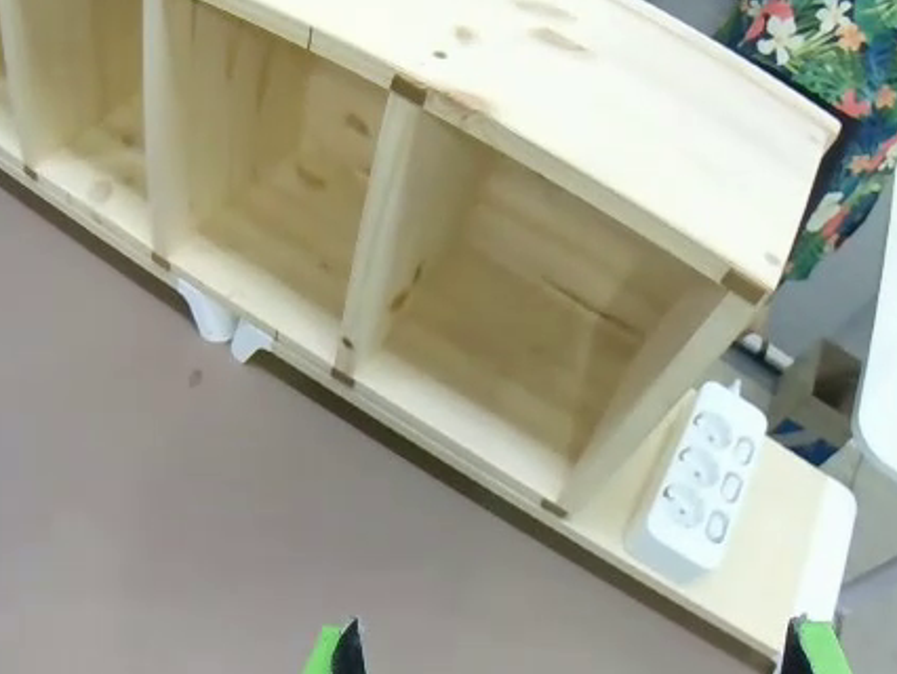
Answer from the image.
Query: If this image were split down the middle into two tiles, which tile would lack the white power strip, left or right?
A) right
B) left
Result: B
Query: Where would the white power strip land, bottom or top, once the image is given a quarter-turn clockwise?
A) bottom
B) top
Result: A
